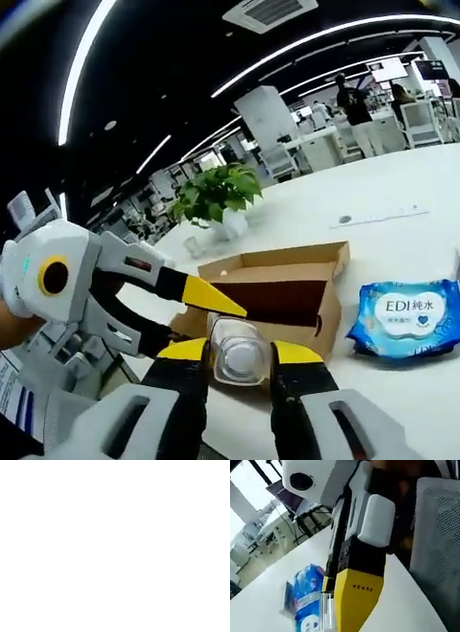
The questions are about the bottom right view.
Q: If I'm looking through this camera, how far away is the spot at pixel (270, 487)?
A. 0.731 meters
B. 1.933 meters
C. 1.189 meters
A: A.
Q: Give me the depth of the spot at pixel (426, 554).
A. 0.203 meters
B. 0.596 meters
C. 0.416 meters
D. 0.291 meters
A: D.
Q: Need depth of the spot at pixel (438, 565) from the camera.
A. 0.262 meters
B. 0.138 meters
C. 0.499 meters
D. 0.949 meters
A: A.
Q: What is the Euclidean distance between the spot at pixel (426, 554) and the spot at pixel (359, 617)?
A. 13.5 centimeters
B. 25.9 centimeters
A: B.
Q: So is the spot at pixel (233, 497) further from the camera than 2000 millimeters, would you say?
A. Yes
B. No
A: A.
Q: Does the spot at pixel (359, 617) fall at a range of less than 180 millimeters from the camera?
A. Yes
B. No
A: A.
